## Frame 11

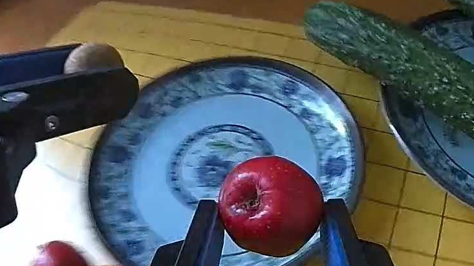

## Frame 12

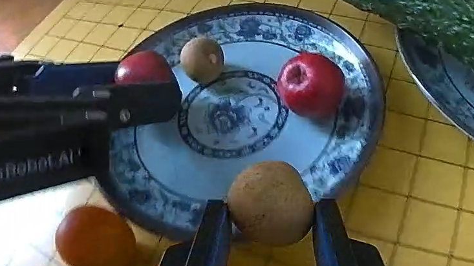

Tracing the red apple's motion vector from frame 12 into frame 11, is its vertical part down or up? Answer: down
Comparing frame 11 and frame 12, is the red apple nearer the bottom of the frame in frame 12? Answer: no
